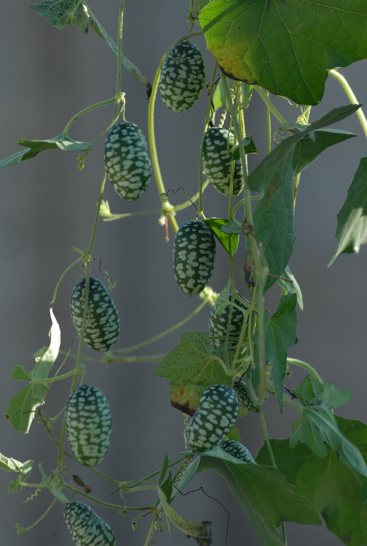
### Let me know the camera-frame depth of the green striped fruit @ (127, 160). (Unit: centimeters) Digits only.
26.2

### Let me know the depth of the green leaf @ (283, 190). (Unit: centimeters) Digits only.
26.9

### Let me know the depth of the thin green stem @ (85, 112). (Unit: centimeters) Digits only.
29.1

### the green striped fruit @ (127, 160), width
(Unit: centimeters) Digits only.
1.5

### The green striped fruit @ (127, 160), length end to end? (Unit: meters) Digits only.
0.026

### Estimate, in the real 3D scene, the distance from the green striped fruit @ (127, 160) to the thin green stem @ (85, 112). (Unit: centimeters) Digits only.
4.0

